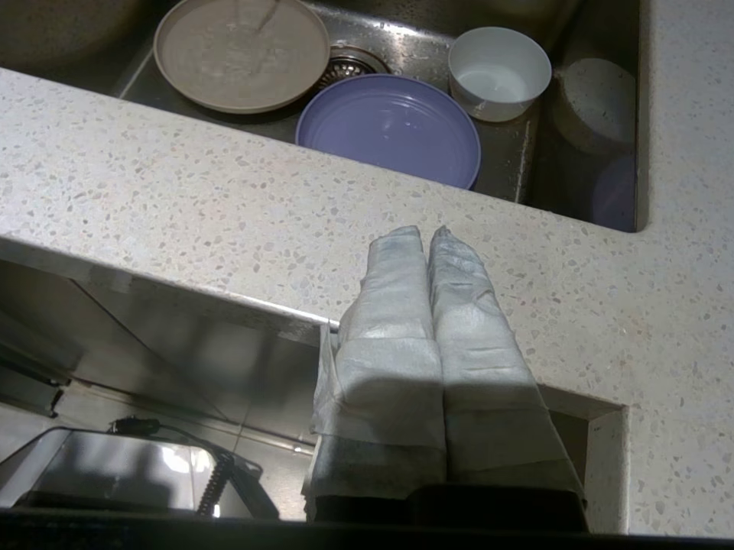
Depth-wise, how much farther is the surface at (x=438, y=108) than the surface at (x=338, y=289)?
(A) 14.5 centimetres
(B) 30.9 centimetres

(B) 30.9 centimetres

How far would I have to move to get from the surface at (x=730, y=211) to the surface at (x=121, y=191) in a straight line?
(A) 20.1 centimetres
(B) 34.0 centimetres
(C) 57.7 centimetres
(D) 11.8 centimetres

(B) 34.0 centimetres

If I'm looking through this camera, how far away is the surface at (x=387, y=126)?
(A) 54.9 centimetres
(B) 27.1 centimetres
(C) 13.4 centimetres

(A) 54.9 centimetres

